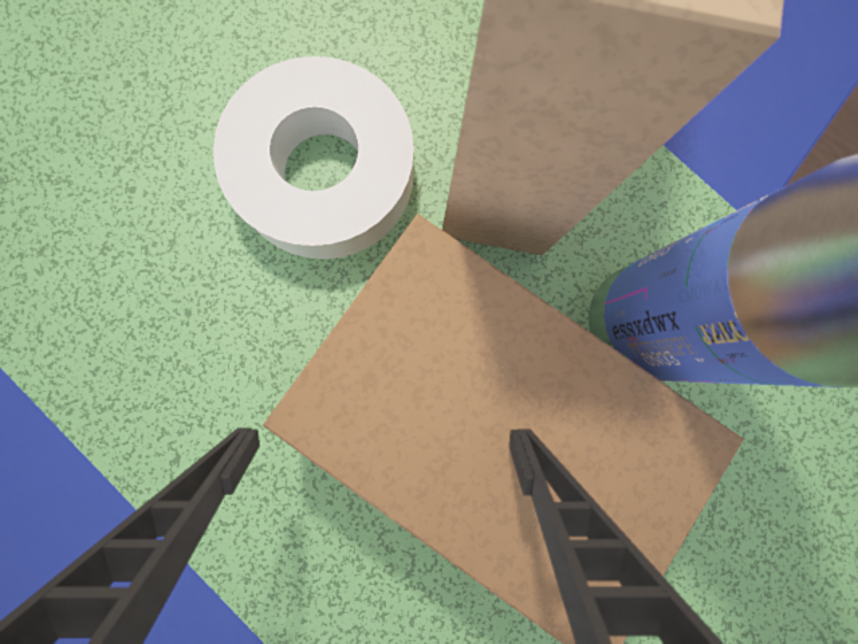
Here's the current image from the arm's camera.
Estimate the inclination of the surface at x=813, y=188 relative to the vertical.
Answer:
21°
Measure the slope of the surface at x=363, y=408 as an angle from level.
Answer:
0°
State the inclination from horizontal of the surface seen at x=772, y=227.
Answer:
89°
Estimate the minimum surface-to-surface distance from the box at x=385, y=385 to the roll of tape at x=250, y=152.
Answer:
13 mm
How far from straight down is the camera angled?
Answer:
7°
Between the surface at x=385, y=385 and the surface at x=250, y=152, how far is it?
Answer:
99 mm
